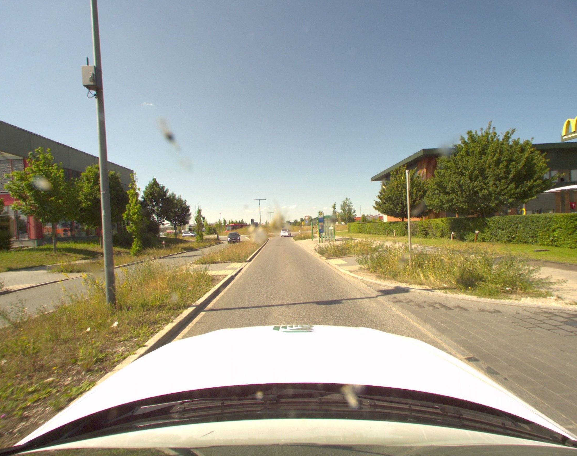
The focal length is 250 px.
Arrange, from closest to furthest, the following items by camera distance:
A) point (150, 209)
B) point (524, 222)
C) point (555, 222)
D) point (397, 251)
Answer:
point (397, 251), point (555, 222), point (524, 222), point (150, 209)

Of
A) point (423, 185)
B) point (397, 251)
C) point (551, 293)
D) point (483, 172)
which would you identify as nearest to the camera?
point (551, 293)

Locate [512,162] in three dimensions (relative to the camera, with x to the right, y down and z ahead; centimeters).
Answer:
(1143, -332, 1284)

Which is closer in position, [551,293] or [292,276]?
[551,293]

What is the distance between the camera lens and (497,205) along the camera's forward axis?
13064 mm

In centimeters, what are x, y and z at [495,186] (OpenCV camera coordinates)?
(1024, -204, 1244)

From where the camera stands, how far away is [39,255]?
1858cm

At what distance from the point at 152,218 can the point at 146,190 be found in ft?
14.0

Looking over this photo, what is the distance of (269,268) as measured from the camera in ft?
33.6

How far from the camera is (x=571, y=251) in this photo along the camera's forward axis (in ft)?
28.4

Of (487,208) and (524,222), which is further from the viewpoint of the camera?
(487,208)

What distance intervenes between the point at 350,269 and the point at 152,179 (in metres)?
36.6

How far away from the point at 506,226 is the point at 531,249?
318 cm

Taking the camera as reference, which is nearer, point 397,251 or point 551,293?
point 551,293

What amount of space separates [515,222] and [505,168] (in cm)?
276

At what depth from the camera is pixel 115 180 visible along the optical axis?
24539mm

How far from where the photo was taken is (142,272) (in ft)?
23.7

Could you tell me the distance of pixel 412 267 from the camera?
23.1 ft

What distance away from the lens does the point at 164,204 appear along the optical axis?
3740cm

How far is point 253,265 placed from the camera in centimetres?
1133

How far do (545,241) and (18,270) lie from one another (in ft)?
87.0

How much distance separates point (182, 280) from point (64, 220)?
64.6ft

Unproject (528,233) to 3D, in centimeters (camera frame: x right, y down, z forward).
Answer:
(1114, 27, 1167)
